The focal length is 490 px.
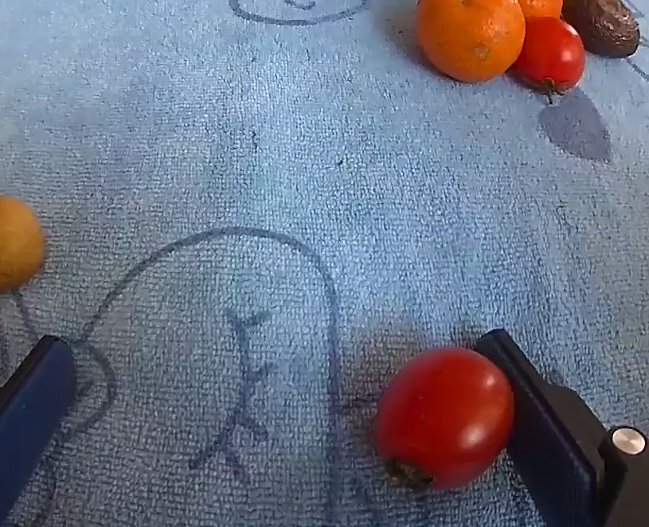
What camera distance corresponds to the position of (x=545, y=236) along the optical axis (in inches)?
5.12

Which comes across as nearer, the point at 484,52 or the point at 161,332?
the point at 161,332

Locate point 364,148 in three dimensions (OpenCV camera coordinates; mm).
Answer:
(12, -34, 142)

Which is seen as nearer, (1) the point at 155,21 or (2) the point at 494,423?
(2) the point at 494,423

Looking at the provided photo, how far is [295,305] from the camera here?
4.64 inches

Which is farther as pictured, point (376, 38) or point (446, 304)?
point (376, 38)

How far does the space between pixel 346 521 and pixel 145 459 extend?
0.04 meters

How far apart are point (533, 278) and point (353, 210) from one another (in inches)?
2.09

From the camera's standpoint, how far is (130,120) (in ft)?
0.47

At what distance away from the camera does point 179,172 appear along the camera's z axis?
0.439 feet

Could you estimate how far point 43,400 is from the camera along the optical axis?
0.285ft

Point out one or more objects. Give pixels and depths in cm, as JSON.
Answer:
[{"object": "red tomato", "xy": [444, 419], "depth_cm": 8.6}]

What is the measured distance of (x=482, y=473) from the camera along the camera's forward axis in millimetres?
99

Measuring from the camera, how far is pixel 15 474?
0.239 ft

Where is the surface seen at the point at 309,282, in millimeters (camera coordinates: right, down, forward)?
(-4, 5, 121)

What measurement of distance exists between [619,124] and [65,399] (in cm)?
19.7

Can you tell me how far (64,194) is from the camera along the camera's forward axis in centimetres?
12.8

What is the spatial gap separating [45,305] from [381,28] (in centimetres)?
15.1
